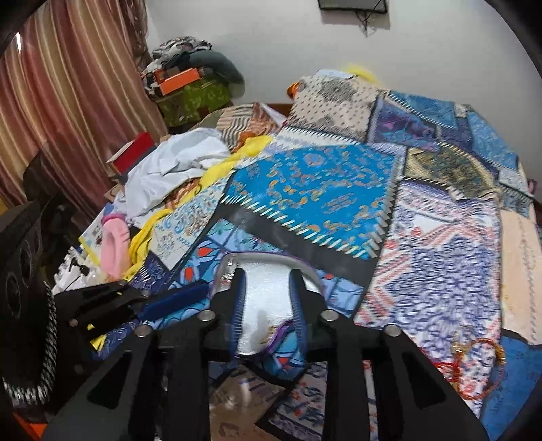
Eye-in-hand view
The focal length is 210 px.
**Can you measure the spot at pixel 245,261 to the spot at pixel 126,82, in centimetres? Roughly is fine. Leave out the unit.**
182

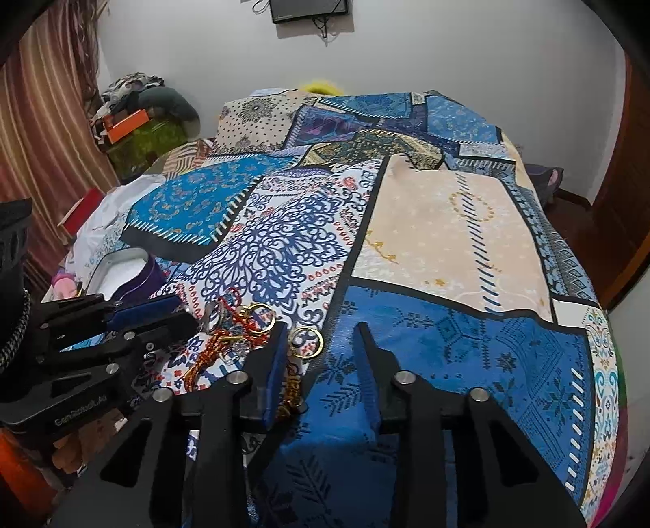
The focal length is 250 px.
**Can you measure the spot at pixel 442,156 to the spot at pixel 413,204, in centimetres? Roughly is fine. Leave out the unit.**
20

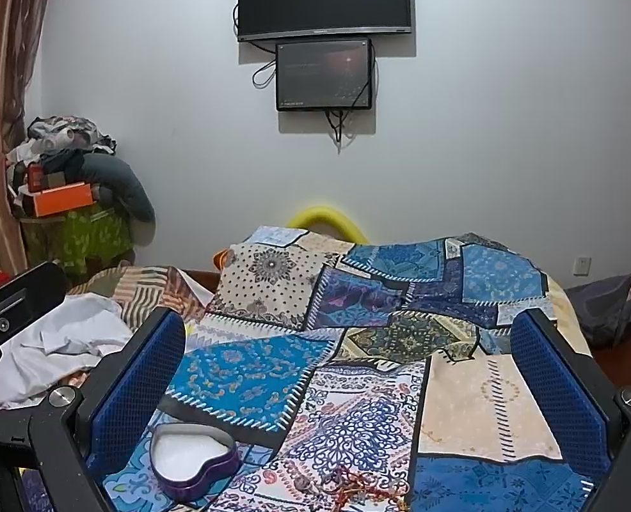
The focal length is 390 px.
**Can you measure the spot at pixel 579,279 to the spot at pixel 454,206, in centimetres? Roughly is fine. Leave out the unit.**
77

